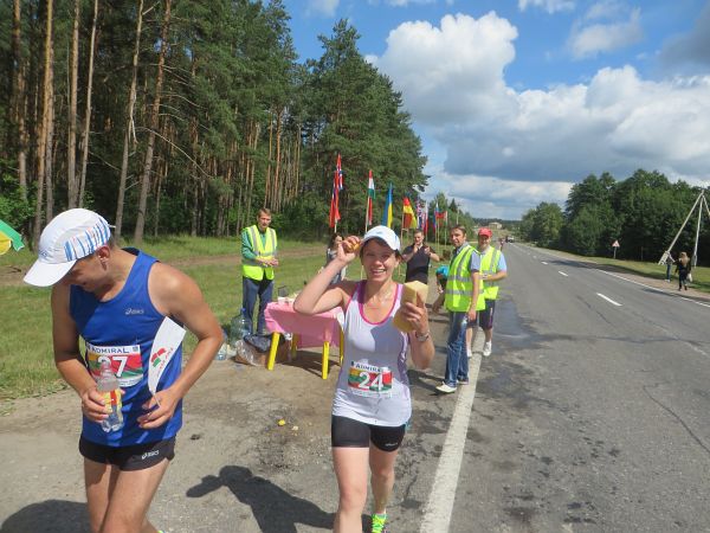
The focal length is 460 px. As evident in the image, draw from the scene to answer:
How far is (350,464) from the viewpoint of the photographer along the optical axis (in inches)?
94.5

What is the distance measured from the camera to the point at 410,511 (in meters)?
3.19

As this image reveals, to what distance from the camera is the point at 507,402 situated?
5512 mm

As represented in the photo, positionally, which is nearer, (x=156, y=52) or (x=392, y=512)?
(x=392, y=512)

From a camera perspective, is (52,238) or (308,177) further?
(308,177)

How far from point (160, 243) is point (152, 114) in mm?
6081

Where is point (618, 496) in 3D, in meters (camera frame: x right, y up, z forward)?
(2.00, -1.75, 3.52)

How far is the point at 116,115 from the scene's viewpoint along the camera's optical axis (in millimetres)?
25078

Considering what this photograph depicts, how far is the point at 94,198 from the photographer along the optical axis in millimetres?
27953

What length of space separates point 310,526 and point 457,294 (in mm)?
3446

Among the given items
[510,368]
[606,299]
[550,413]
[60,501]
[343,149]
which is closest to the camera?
[60,501]

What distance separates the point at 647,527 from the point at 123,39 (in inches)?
929

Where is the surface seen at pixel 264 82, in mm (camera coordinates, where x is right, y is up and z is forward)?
(-6016, 12228, 30844)

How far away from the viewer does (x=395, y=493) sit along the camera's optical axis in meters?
3.40

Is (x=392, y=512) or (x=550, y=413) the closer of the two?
(x=392, y=512)

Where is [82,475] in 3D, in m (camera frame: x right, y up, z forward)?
(-2.01, -1.54, 3.42)

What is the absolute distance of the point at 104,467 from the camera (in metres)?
2.11

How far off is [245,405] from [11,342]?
161 inches

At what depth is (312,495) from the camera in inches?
131

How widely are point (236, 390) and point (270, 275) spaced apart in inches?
94.1

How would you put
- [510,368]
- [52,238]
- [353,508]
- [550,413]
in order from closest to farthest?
1. [52,238]
2. [353,508]
3. [550,413]
4. [510,368]

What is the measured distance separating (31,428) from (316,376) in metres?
3.02

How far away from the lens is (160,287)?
2031 mm
